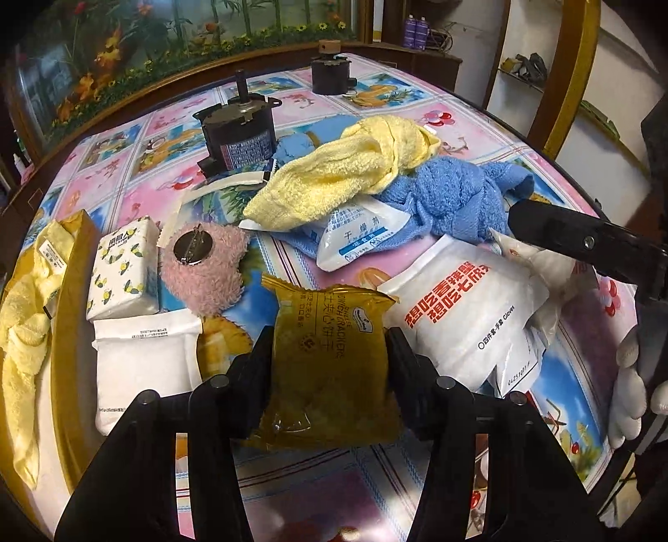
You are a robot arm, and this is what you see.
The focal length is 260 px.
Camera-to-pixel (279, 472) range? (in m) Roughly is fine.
Approximately 0.09 metres
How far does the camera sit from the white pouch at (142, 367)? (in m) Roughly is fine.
Approximately 0.10 metres
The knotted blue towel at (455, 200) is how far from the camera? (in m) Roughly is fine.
Approximately 0.13 metres
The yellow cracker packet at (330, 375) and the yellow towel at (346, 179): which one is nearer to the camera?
The yellow cracker packet
